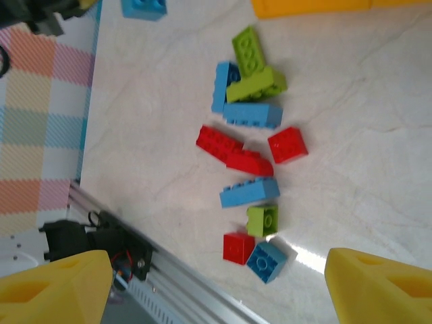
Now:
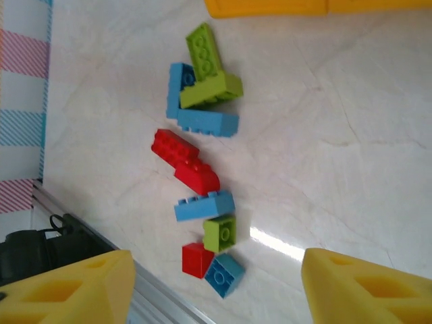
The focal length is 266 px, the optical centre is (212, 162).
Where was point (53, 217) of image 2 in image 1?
[91, 213]
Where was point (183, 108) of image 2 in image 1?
[229, 102]
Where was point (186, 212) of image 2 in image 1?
[232, 197]
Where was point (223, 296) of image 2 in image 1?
[265, 281]
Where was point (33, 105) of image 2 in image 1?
[76, 111]
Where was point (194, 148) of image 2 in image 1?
[238, 141]
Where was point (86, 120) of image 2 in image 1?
[127, 121]
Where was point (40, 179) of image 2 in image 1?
[77, 180]
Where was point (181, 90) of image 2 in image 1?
[227, 86]
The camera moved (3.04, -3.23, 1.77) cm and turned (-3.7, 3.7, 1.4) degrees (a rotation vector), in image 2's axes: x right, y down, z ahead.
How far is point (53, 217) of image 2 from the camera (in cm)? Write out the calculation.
In image 1: (91, 213)
Lens distortion: small
Corrected for the turn = (91, 213) rotated by (3.7, -3.7, -1.4) degrees = (72, 200)
Disparity in x = 72 - 53 = 19 px
Pixels from centre = 72 - 212 = -140 px
Depth = (focal length × move right - pixels from centre × move ahead) / disparity = (266 × 3.04 - (-140) × 1.77) / 19 = (808.64 - (-247.8)) / 19 = 1056.44 / 19 = 55.6 cm
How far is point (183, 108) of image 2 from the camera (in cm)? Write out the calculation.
In image 1: (229, 102)
Lens distortion: small
Corrected for the turn = (229, 102) rotated by (3.7, -3.7, -1.4) degrees = (210, 84)
Disparity in x = 210 - 183 = 27 px
Pixels from centre = 210 - 212 = -2 px
Depth = (focal length × move right - pixels from centre × move ahead) / disparity = (266 × 3.04 - (-2) × 1.77) / 27 = (808.64 - (-3.54)) / 27 = 812.18 / 27 = 30.1 cm
